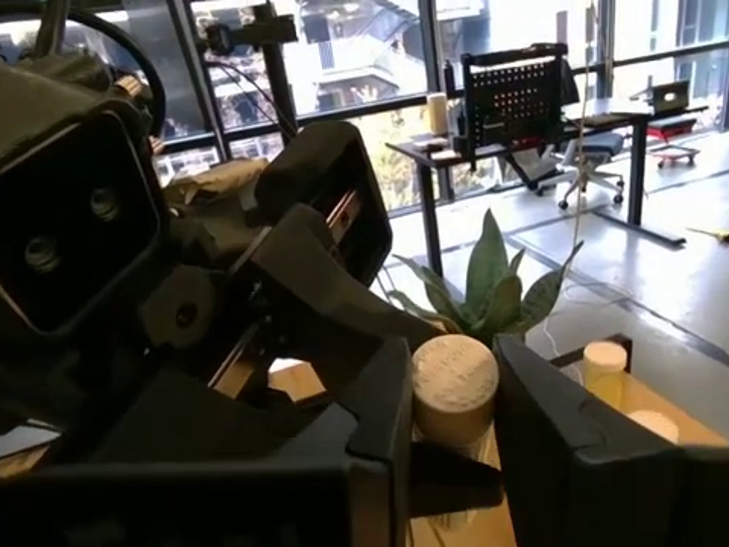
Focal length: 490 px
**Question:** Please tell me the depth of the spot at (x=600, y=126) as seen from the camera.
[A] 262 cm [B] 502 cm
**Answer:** A

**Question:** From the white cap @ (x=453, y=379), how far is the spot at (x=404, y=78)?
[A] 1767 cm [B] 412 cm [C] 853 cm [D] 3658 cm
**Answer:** B

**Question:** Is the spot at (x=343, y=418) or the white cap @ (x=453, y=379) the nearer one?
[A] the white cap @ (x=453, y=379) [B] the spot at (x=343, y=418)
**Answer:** B

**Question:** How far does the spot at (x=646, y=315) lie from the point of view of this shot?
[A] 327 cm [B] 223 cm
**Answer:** B

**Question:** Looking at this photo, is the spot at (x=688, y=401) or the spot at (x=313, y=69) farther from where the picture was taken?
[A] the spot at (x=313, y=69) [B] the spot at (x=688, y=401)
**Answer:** A

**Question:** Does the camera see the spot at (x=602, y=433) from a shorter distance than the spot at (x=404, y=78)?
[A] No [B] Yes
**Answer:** B

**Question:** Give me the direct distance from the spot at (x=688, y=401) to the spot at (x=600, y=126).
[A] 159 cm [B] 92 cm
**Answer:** A

